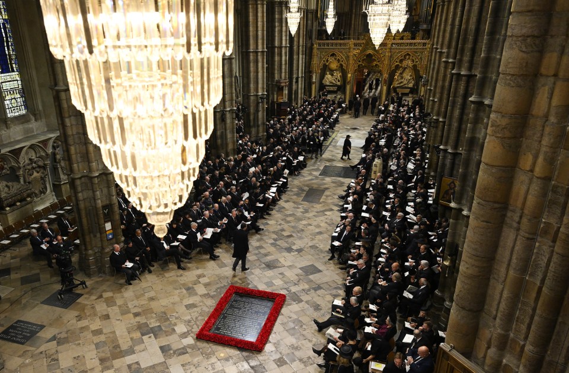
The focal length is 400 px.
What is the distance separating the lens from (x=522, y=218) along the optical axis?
387 cm

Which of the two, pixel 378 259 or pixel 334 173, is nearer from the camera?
pixel 378 259

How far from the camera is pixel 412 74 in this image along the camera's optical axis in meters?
31.3

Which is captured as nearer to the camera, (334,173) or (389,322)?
(389,322)

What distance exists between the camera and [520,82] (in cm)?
364

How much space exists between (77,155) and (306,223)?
7317 millimetres

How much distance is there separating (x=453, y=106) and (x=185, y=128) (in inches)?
399

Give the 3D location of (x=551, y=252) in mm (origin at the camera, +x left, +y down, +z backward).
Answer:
(-2450, 606, -3707)

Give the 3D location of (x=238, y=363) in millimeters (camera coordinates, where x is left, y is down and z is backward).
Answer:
(906, 3478, -7969)

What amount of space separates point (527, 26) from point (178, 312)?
337 inches

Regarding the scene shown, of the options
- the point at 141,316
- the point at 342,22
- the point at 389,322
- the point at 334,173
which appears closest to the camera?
the point at 389,322

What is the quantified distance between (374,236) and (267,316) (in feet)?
12.7

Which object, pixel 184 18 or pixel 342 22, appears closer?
pixel 184 18

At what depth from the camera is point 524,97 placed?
366cm

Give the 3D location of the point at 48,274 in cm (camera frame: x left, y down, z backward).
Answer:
(632, 235, -1080)

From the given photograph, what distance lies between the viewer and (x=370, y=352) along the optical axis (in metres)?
7.53

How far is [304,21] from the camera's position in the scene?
3011 cm

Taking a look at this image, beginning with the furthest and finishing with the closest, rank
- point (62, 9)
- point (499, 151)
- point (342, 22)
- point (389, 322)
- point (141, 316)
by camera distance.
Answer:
point (342, 22) > point (141, 316) > point (389, 322) > point (499, 151) > point (62, 9)

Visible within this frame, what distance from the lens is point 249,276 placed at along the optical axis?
10.8 m

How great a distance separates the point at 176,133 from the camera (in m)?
3.82

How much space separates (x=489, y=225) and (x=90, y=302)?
904 centimetres

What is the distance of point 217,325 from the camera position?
888 centimetres

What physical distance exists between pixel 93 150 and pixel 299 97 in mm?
22330
